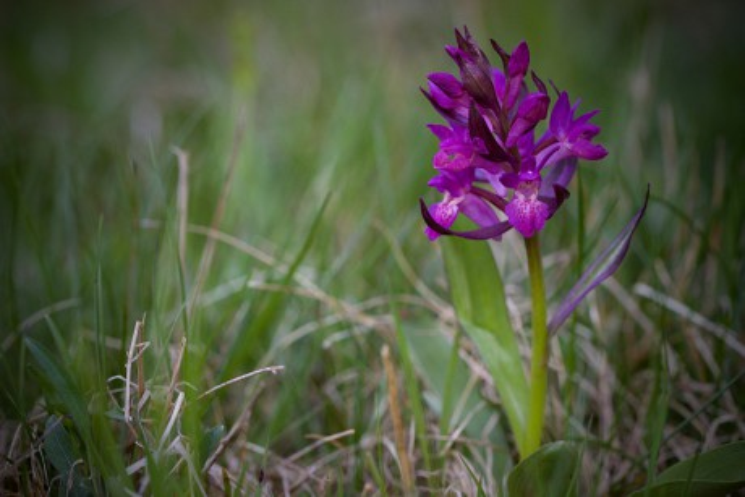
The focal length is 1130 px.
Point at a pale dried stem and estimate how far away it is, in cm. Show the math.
Pixel: (182, 201)
Opposite edges: (178, 148), (182, 272)
Apparent size = sqrt((182 - 178)**2 + (272 - 148)**2) = 124 px
Real size ~ 4.3 cm
Distance from the camera = focal length * real size / apparent size = 1130 * 4.3 / 124 = 39.2 cm
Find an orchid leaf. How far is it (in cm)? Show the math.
Pixel: (488, 322)
Opposite edges: (459, 238), (522, 447)
Apparent size = sqrt((522 - 459)**2 + (447 - 238)**2) = 218 px
Real size ~ 6.5 cm
Distance from the camera = focal length * real size / apparent size = 1130 * 6.5 / 218 = 33.7 cm
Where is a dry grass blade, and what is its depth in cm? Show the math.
Pixel: (242, 378)
Opposite edges: (196, 399), (284, 366)
Apparent size = sqrt((284 - 196)**2 + (399 - 366)**2) = 94 px
Real size ~ 2.6 cm
Distance from the camera = focal length * real size / apparent size = 1130 * 2.6 / 94 = 31.3 cm
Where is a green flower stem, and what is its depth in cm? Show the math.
Pixel: (536, 350)
Opposite edges: (535, 450), (536, 235)
Apparent size = sqrt((536 - 535)**2 + (450 - 235)**2) = 215 px
Real size ~ 6.1 cm
Distance from the camera = focal length * real size / apparent size = 1130 * 6.1 / 215 = 32.1 cm
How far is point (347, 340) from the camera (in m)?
0.417
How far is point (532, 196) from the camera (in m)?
0.302
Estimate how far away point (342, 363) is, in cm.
40.8
